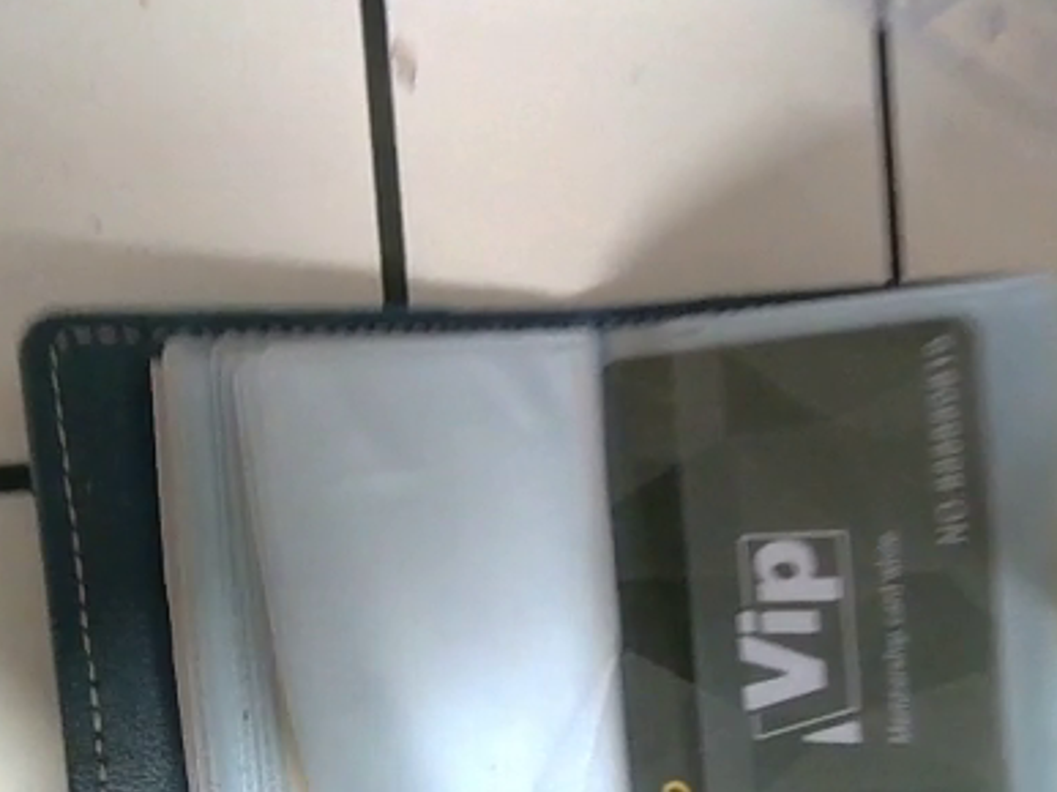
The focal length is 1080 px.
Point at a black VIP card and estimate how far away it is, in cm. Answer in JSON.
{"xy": [796, 476], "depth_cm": 15.1}
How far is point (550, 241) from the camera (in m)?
0.169
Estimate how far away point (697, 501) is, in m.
0.161
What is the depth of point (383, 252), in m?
0.157
